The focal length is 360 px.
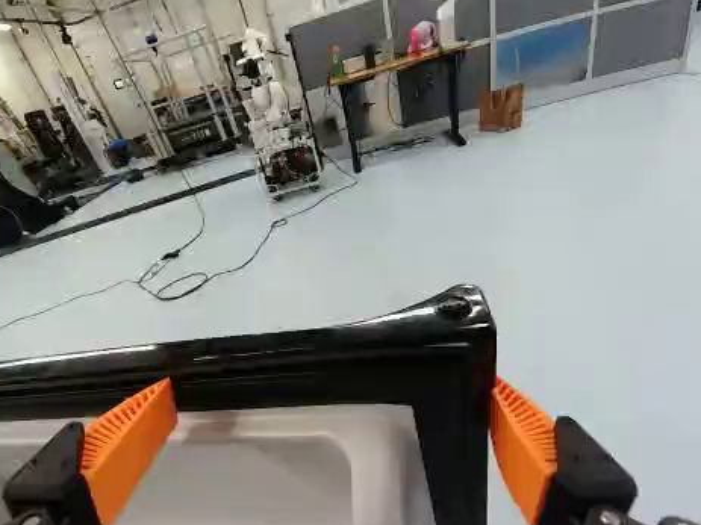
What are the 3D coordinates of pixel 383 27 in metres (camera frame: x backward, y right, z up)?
(-3.308, 0.262, 1.944)

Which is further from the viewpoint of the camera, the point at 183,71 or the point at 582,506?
the point at 183,71

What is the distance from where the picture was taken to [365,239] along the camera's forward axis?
212.7cm

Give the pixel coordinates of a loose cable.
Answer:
[250, 262]

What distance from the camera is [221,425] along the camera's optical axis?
6.67 inches

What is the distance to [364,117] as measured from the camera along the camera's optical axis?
3.651m

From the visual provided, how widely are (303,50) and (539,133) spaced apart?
2.064m

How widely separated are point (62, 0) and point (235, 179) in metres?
5.911

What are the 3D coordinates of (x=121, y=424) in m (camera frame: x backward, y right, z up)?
(-0.126, -0.089, -0.063)

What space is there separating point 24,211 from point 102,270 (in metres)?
2.508

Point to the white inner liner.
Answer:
[250, 495]

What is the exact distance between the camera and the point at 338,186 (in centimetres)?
309.2

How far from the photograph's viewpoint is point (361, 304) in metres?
1.576

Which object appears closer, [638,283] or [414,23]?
[638,283]

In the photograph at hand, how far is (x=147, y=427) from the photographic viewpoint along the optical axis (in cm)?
14.0

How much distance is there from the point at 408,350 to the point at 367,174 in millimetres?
3142

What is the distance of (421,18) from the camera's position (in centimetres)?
330.1

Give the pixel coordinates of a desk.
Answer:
[401, 67]

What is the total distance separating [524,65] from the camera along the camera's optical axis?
11.796ft

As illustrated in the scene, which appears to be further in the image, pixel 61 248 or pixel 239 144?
pixel 239 144
